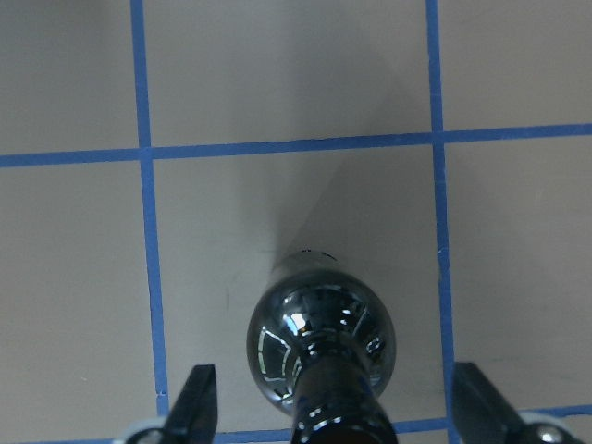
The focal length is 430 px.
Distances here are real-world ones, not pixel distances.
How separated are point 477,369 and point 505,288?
0.254m

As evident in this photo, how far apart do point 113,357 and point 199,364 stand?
2.81 inches

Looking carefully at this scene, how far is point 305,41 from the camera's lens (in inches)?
13.79

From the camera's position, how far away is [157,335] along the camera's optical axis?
0.355m

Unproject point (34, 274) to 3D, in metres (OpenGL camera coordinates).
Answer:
(-0.218, -0.044, -0.351)

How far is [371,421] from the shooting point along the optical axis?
0.116 meters

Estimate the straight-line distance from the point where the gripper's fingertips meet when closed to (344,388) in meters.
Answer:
0.026

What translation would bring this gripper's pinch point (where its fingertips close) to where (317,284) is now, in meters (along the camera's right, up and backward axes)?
(-0.003, 0.028, -0.046)

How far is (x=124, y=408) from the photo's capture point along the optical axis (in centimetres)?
35.7

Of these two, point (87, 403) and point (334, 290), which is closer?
point (334, 290)

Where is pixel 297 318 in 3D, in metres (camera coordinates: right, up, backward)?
(-0.001, -0.045, -0.198)

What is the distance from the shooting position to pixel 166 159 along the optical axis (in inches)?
13.80

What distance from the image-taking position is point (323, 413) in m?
0.120

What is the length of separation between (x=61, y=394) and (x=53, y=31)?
29.8 cm

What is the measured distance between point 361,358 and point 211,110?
0.248m

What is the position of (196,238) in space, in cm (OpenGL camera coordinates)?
(-8.5, -1.4, -35.3)

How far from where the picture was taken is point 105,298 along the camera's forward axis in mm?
353

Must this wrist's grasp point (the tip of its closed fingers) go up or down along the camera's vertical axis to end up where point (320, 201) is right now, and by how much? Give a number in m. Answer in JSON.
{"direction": "up", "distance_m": 0.075}

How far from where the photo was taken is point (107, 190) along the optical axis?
350mm

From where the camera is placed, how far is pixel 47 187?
348 millimetres

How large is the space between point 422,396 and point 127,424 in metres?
0.249

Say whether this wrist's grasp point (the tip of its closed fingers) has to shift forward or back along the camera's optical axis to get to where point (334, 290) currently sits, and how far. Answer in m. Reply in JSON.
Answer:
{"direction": "forward", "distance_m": 0.043}

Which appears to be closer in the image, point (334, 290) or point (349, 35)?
point (334, 290)

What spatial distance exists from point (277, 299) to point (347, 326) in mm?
36
